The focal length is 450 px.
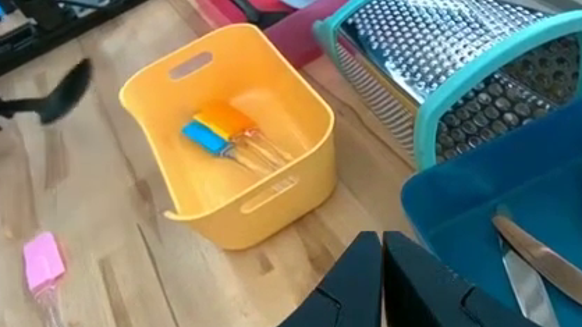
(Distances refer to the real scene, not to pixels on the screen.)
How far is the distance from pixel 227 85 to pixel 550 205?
326 millimetres

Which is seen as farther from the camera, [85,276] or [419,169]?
[85,276]

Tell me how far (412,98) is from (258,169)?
180mm

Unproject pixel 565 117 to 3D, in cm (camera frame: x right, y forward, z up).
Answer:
(20.3, 31.5, 3.4)

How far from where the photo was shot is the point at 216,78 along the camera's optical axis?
1.565 feet

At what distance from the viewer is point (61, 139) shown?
562mm

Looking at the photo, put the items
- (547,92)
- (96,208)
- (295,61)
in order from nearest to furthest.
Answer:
(547,92), (96,208), (295,61)

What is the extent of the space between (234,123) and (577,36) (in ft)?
1.01

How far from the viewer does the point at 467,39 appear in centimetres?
30.0

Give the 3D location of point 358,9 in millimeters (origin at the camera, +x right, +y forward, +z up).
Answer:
(62, 410, 139)

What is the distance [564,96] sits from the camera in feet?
1.10

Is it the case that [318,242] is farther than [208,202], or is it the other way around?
[208,202]

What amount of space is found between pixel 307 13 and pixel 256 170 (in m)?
0.17

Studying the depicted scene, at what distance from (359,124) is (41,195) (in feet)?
1.12

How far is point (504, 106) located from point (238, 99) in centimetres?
26.6

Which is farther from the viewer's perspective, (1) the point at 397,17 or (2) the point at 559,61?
(1) the point at 397,17

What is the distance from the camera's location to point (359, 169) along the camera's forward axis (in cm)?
40.3

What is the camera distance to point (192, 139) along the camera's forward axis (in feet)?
1.55

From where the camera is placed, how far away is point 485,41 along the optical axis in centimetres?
29.0

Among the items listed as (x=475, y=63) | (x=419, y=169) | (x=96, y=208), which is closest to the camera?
(x=475, y=63)

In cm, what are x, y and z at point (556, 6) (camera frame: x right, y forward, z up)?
(105.9, 171.7, 63.2)

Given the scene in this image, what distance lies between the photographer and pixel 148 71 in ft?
1.45

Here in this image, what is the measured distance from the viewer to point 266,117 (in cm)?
47.1
